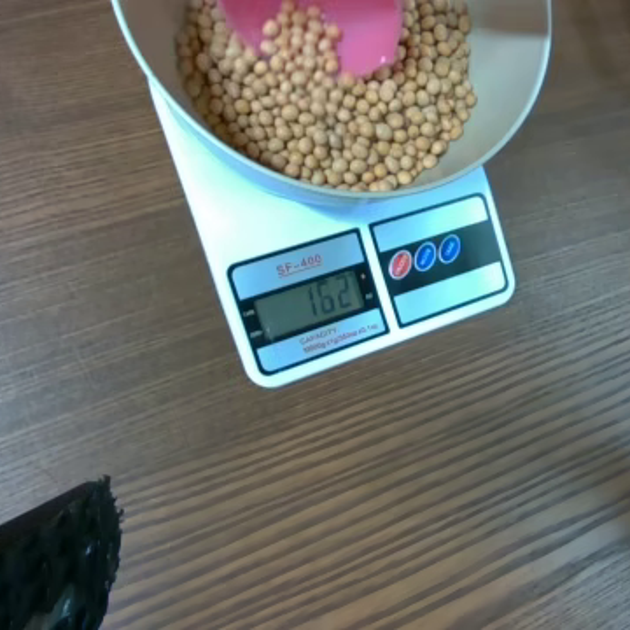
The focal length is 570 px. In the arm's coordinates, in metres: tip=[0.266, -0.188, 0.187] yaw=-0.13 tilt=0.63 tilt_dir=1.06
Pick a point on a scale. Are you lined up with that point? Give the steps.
Scale: pixel (342, 279)
Where the gripper would land if lowered vertically: (289, 429)
Gap right in the image ≈ 0.021 m
Gap up in the image ≈ 0.075 m
Image right, in the arm's axes = (cos(yaw), sin(yaw)) = (cos(-0.13), sin(-0.13)) = (0.992, -0.130)
Image up, in the arm's axes = (-sin(yaw), cos(yaw)) = (0.130, 0.992)
Move = gap right · image right + gap up · image up = 0.021 · (0.992, -0.130) + 0.075 · (0.130, 0.992) = (0.031, 0.072) m
New position = tip + move = (0.266, -0.188) + (0.031, 0.072) = (0.297, -0.116) m
Distance to move = √(0.031² + 0.072²) = 0.078 m
Lined up (within 0.02 m)? 0.078 ≥ 0.02, so no
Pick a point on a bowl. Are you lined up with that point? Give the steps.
Bowl: pixel (508, 37)
Where the gripper would land if lowered vertically: (289, 429)
Gap right in the image ≈ 0.082 m
Gap up in the image ≈ 0.176 m
Image right, in the arm's axes = (cos(yaw), sin(yaw)) = (cos(-0.13), sin(-0.13)) = (0.992, -0.130)
Image up, in the arm's axes = (-sin(yaw), cos(yaw)) = (0.130, 0.992)
Move = gap right · image right + gap up · image up = 0.082 · (0.992, -0.130) + 0.176 · (0.130, 0.992) = (0.104, 0.164) m
New position = tip + move = (0.266, -0.188) + (0.104, 0.164) = (0.370, -0.024) m
Distance to move = √(0.104² + 0.164²) = 0.194 m
Lined up (within 0.02 m)? 0.194 ≥ 0.02, so no
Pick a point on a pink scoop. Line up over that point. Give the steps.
Pink scoop: pixel (364, 53)
Where the gripper would land if lowered vertically: (289, 429)
Gap right in the image ≈ 0.022 m
Gap up in the image ≈ 0.171 m
Image right, in the arm's axes = (cos(yaw), sin(yaw)) = (cos(-0.13), sin(-0.13)) = (0.992, -0.130)
Image up, in the arm's axes = (-sin(yaw), cos(yaw)) = (0.130, 0.992)
Move = gap right · image right + gap up · image up = 0.022 · (0.992, -0.130) + 0.171 · (0.130, 0.992) = (0.044, 0.167) m
New position = tip + move = (0.266, -0.188) + (0.044, 0.167) = (0.310, -0.021) m
Distance to move = √(0.044² + 0.167²) = 0.173 m
Lined up before the move (within 0.02 m)? 0.173 ≥ 0.02, so no
